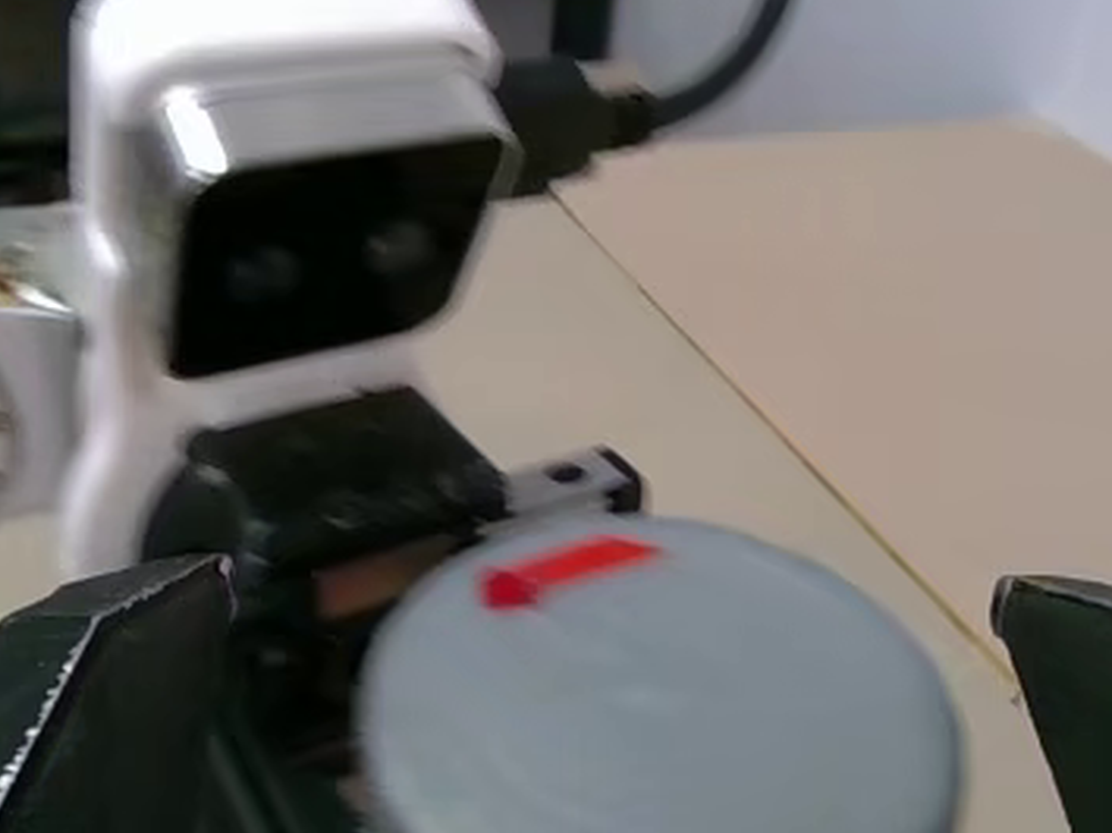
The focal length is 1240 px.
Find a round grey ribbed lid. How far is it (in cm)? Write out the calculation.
Pixel: (667, 781)
Endpoints: (369, 776), (956, 776)
Span in the image = 956 - 369 = 587 px
Real span: about 4.3 cm
Distance from the camera = focal length * real span / span in the image = 1240 * 4.3 / 587 = 9.1 cm
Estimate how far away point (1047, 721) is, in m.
0.094
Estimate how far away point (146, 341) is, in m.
0.156
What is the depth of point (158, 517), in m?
0.168
